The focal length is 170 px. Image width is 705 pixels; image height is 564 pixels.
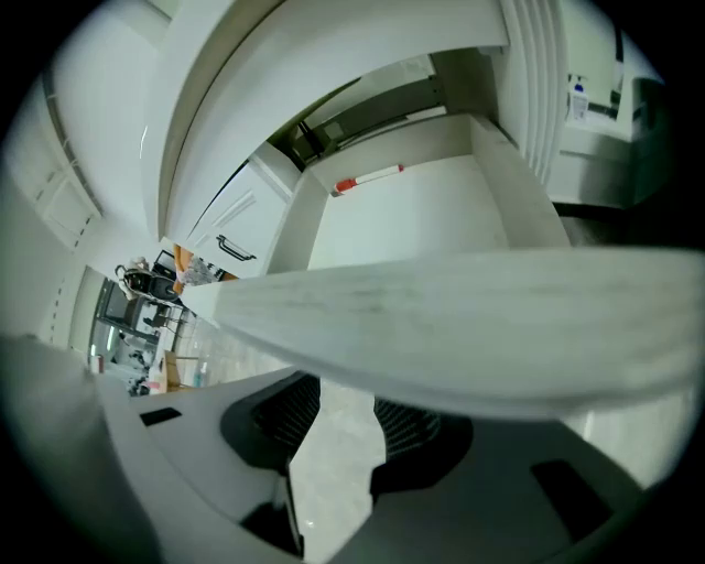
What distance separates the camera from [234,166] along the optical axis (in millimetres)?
173

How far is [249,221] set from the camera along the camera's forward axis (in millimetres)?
294

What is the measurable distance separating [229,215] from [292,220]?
19.0cm

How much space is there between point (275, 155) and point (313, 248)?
15.6 centimetres

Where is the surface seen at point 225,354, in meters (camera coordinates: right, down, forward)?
(-1.121, 0.622, 1.220)

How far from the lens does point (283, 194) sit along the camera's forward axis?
21.9 cm

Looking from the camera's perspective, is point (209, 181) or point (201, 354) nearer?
point (209, 181)

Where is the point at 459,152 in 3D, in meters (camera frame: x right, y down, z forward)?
(0.137, -0.166, 0.153)

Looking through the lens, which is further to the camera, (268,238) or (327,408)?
(327,408)

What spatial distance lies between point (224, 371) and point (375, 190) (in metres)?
1.710

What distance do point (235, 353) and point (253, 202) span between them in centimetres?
138.2

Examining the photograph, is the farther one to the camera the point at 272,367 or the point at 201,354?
the point at 201,354

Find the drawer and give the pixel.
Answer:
(407, 209)

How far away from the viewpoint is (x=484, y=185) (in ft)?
0.445

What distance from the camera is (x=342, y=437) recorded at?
0.546 m

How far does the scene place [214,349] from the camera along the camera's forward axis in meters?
1.370

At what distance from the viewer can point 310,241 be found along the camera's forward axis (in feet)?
0.777

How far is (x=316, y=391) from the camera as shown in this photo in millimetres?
95
